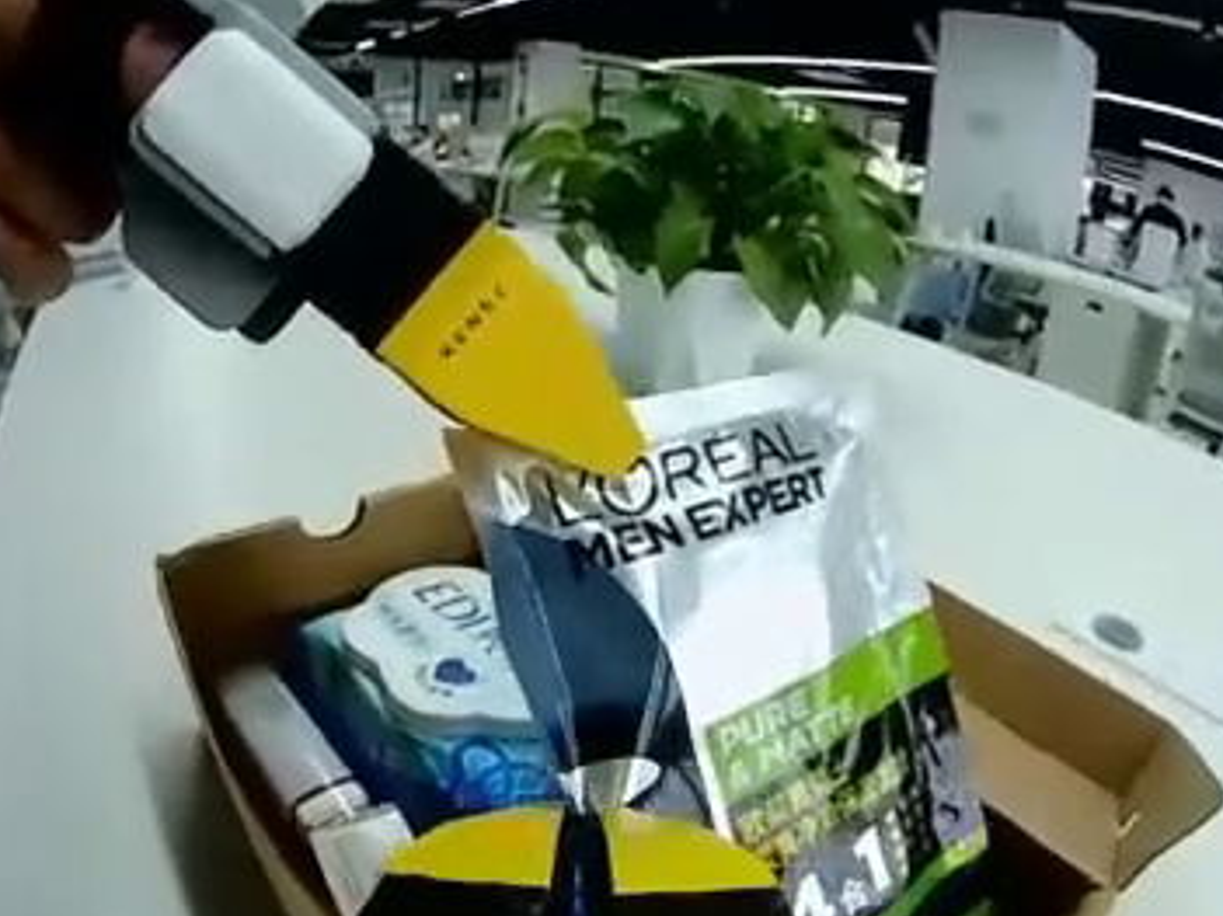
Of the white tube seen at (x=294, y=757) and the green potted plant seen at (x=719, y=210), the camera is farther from the green potted plant.
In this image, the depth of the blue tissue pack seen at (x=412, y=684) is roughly 0.230 metres.
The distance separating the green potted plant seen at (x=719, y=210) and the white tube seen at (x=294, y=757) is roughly 0.518 metres.
